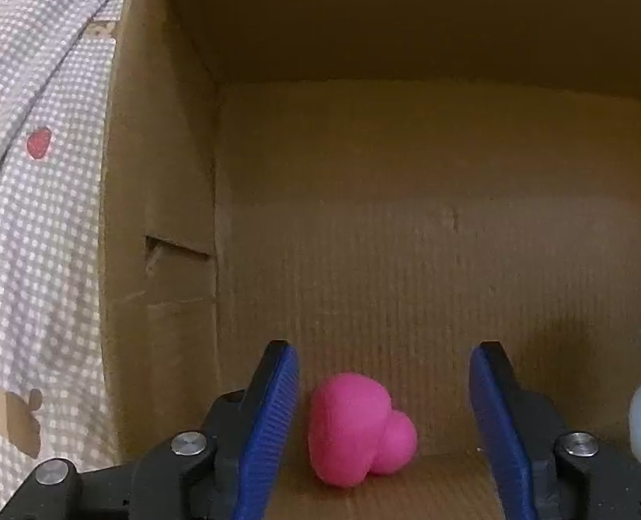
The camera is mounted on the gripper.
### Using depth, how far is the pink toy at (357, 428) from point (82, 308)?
15.4 cm or so.

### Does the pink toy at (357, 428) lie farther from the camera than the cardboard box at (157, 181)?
Yes.

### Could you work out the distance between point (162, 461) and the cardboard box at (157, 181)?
My estimate is 8.6 cm.

